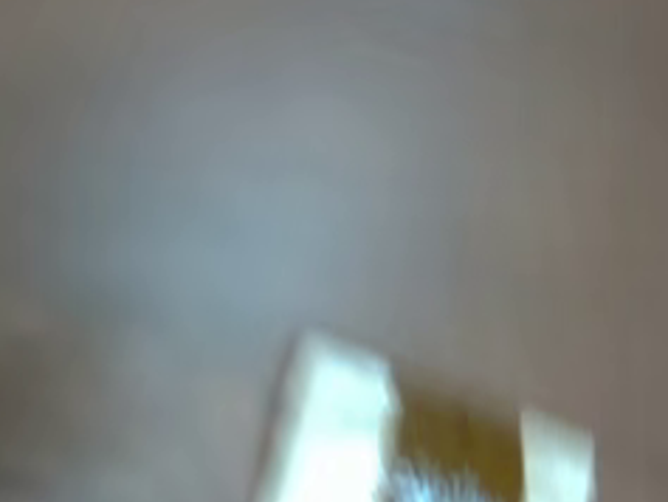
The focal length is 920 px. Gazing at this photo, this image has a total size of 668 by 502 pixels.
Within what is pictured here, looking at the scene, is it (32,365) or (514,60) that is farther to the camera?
(514,60)

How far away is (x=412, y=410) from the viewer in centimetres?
42.8

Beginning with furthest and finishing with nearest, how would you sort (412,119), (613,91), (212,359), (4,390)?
(613,91) > (412,119) > (212,359) > (4,390)

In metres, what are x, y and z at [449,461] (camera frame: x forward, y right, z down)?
(0.431, 0.050, 0.096)

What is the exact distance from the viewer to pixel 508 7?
444 millimetres

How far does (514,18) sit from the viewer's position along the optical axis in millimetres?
445

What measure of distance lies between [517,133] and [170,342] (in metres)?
0.185

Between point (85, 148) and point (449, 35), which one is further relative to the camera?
point (449, 35)

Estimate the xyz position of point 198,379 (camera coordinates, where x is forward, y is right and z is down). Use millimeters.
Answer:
(400, -60, 57)

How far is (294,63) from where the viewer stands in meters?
0.414

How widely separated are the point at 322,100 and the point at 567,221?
128 mm

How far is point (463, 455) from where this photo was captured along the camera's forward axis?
17.06 inches

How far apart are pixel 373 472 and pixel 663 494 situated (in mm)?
144

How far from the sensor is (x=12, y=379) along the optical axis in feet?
1.233

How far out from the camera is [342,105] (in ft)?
1.380

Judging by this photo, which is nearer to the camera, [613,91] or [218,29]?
[218,29]

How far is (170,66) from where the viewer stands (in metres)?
0.398

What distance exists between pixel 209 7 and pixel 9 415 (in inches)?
7.82

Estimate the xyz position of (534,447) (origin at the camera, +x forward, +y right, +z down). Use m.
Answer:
(0.445, 0.089, 0.091)

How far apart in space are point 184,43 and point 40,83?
65mm

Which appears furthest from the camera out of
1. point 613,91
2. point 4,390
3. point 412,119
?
point 613,91

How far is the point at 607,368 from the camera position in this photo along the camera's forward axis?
0.457m
